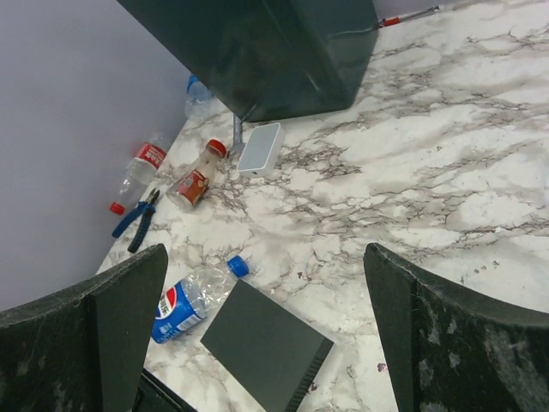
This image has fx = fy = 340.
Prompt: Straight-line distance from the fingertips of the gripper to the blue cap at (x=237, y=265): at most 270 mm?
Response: Nope

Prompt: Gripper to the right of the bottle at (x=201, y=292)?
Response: Yep

